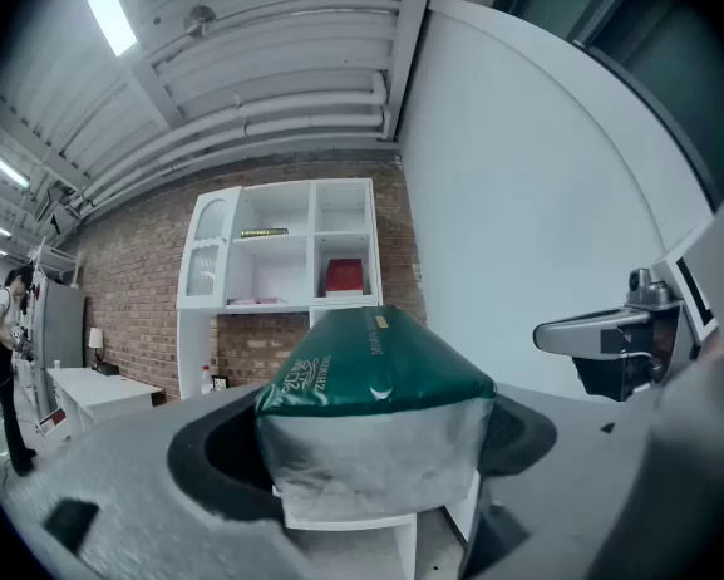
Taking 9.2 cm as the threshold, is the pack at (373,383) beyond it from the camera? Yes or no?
no
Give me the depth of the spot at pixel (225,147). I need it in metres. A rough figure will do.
1.13 m
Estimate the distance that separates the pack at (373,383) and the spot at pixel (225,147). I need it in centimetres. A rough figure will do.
194 cm
